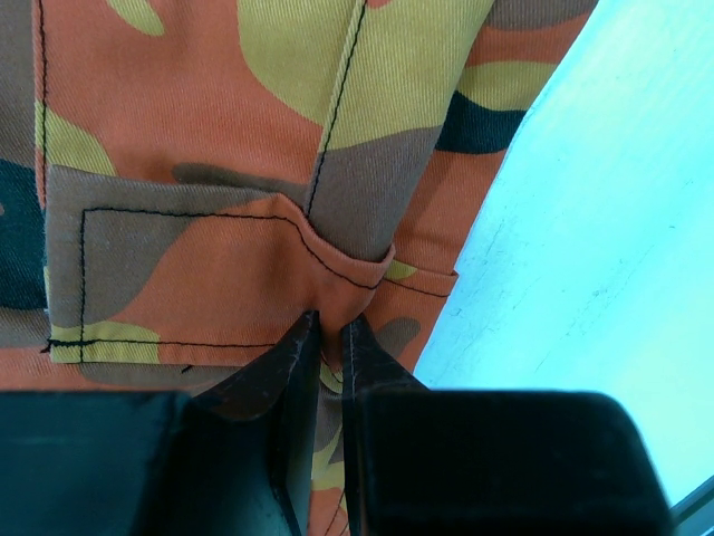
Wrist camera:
the spot at column 444, row 214 z-depth (cm) = 13
distance from camera to the spot at column 494, row 48 (cm) = 10
viewer distance to the spot at column 607, row 270 (cm) = 14
nearest to cam (the spot at column 559, row 359|the spot at column 370, row 152) = spot at column 370, row 152
